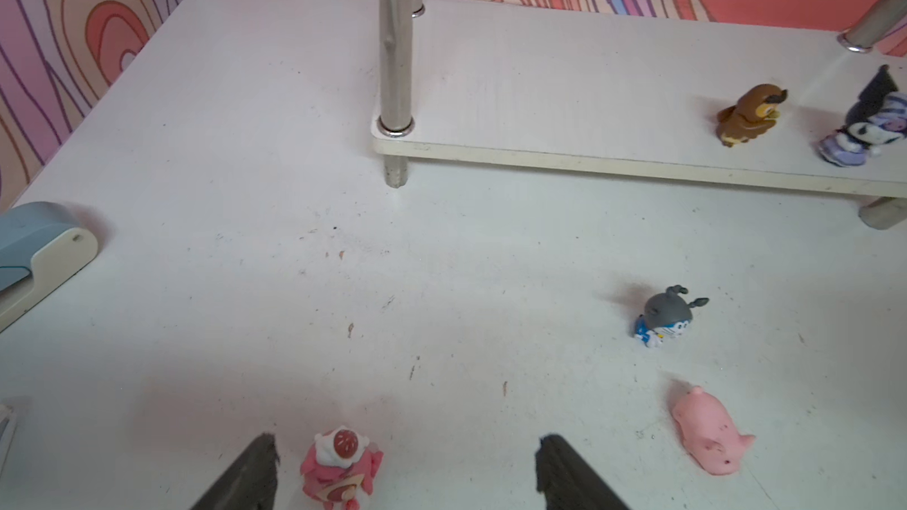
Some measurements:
Scanning the photo from the right edge inward, does the pink-and-white figurine at (x=341, y=464) show up later than the pink pig at (x=713, y=441)? yes
Facing the camera, which way do I nudge the pink pig at (x=713, y=441) so it gets nearer the pink-and-white figurine at (x=341, y=464), my right or left? right
If you pan a magnifier upward starting at the photo's bottom edge, which of the brown figurine at (x=746, y=119) or the grey figurine at (x=664, y=321) does it pass over first? the grey figurine
If the items were listed from top to bottom as they appear in the image, would the brown figurine at (x=746, y=119) come before the pink pig at (x=713, y=441)? yes
If this photo were printed on thin paper and viewed from the front, which side would the grey figurine at (x=664, y=321) be on, left or right? right
